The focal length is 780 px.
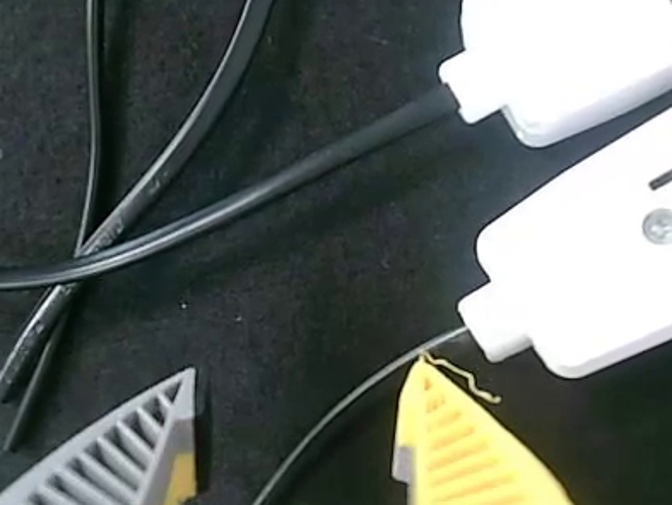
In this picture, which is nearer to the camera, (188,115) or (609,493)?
(609,493)

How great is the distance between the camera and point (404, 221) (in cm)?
15.1

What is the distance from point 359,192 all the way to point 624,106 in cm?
4.7

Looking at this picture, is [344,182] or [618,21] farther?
[344,182]

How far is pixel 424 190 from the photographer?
15.1 centimetres

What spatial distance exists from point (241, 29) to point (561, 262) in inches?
3.13

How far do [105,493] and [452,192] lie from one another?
0.086 metres

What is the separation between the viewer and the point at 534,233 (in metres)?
0.129

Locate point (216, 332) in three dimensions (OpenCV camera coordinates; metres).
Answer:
(-0.024, 0.016, 0.152)

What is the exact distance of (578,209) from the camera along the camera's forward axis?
0.128 m

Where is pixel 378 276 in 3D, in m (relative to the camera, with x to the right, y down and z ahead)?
(0.008, 0.005, 0.149)

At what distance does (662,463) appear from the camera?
0.454 feet

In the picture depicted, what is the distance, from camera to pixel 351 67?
157mm

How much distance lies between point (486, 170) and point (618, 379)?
4.3cm

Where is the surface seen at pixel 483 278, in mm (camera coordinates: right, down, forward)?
(27, 5, 147)

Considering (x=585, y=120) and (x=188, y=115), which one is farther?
(x=188, y=115)

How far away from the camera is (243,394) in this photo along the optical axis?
14.9 centimetres

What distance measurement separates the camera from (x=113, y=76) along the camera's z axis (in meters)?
0.164

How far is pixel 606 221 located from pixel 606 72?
0.081 ft

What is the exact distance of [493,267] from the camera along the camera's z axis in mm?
131

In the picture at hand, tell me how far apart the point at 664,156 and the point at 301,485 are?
0.083 metres
